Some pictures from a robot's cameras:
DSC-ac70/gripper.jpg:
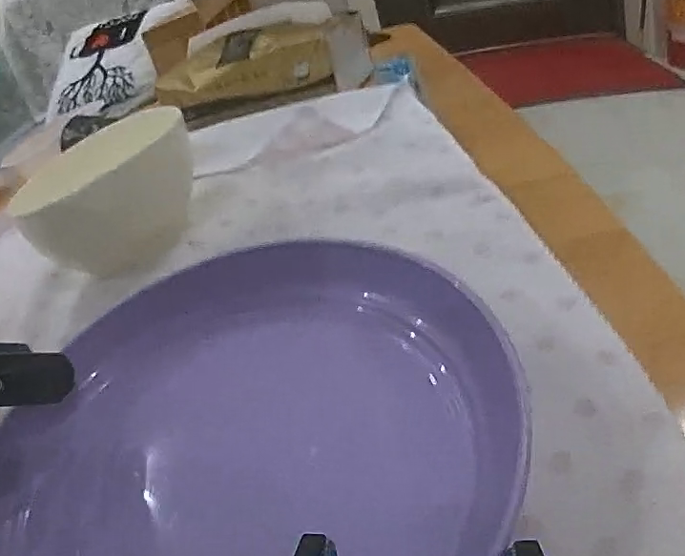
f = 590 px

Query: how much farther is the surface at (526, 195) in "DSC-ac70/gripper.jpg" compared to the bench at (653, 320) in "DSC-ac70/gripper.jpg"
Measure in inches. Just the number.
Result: 3.3
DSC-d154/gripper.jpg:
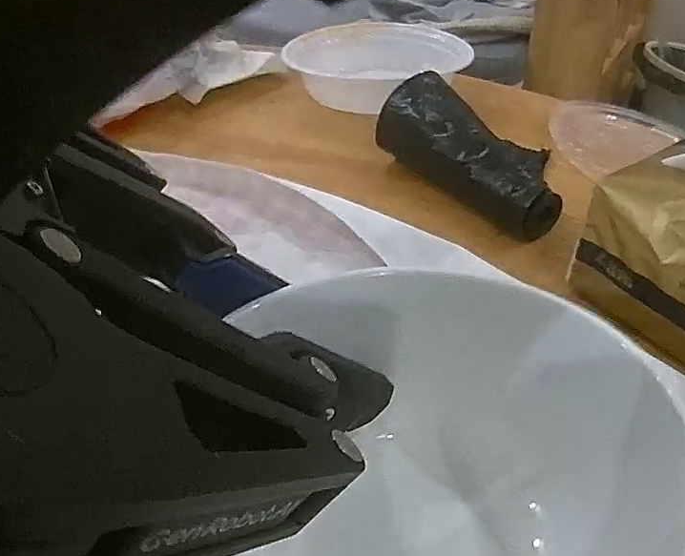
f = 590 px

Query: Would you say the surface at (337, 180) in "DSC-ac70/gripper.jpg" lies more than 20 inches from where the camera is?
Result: no
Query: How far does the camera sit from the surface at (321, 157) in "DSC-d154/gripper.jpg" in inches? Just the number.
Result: 14.7
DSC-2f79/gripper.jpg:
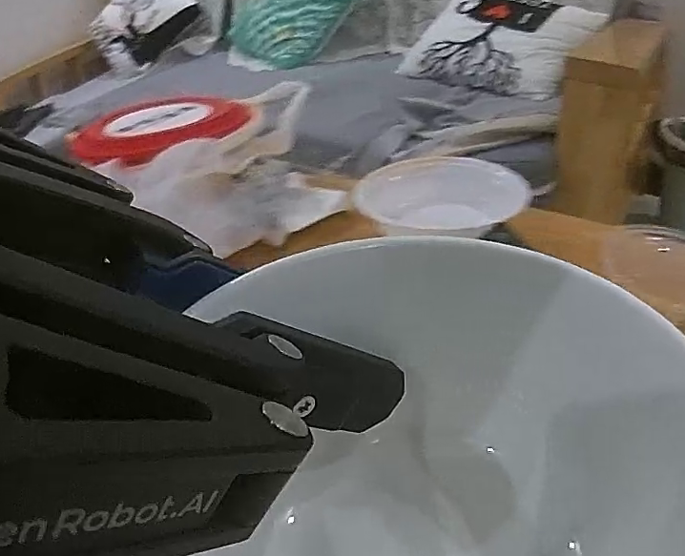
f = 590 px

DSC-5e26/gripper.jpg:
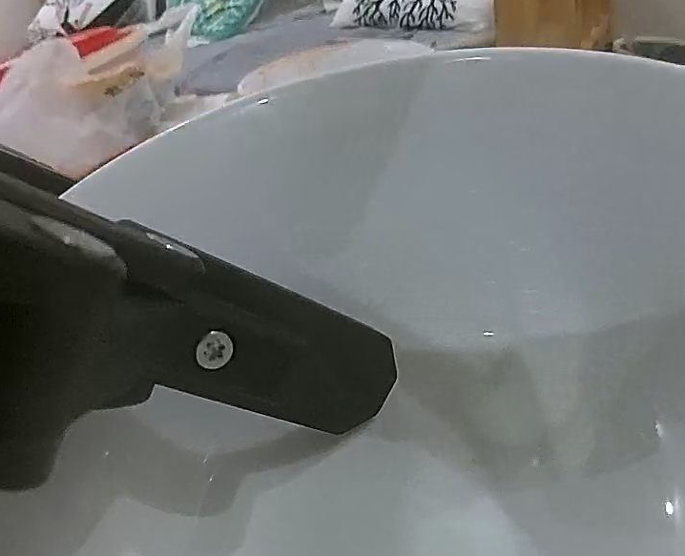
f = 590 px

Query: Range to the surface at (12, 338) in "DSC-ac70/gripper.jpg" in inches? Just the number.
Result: 12.6
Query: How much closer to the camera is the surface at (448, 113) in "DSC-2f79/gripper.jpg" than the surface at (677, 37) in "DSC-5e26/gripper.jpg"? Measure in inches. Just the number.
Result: 7.1
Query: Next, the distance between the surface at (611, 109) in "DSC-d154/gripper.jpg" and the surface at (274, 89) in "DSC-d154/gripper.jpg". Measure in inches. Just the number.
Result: 10.5
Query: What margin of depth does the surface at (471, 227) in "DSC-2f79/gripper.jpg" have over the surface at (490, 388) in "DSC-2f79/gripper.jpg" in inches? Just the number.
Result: 11.4
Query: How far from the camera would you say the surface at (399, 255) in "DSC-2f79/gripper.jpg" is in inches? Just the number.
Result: 5.3
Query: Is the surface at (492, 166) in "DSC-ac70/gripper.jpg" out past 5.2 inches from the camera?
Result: yes
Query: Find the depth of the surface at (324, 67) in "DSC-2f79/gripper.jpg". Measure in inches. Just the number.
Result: 60.0
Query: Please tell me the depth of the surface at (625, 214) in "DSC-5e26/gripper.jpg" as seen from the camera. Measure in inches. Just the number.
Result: 3.6
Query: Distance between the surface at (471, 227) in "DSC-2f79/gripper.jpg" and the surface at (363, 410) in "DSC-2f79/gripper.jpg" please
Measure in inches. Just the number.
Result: 12.8
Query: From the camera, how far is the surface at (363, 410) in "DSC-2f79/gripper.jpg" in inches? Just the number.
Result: 4.9
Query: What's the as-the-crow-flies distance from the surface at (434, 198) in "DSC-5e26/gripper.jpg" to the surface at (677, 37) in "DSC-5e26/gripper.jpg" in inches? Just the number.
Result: 61.1
